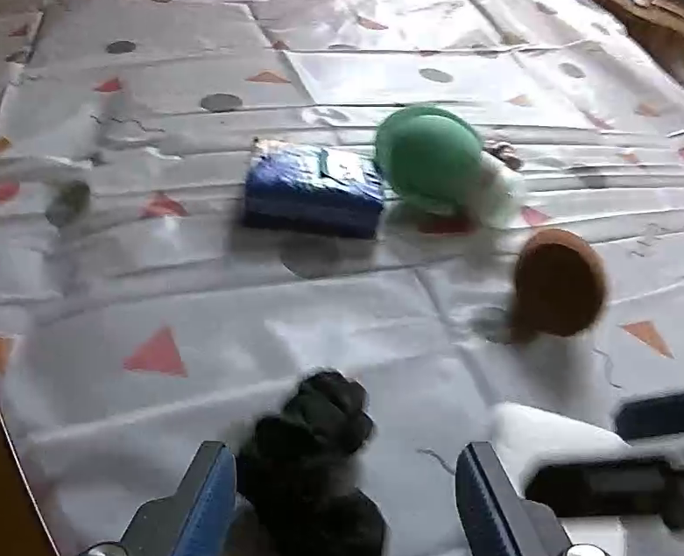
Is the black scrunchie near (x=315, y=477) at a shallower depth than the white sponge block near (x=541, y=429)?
yes
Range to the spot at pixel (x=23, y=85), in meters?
0.38 meters
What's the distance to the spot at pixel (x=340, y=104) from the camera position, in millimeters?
394 millimeters
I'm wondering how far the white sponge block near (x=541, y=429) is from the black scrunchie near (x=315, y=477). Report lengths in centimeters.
9 centimeters
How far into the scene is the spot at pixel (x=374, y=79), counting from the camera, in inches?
17 inches
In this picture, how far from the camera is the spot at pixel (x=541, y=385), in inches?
9 inches
